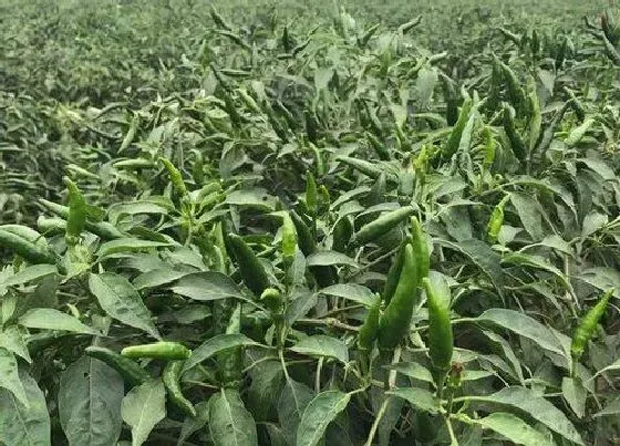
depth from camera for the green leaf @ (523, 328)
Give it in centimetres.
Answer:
Roughly 83.0 centimetres.
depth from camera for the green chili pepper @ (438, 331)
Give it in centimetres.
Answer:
Roughly 76.4 centimetres.
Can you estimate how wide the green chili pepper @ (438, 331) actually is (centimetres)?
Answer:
Roughly 1.3 centimetres.
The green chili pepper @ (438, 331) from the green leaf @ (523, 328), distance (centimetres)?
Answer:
Roughly 9.0 centimetres.
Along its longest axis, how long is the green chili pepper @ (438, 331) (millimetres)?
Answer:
Roughly 70 millimetres.
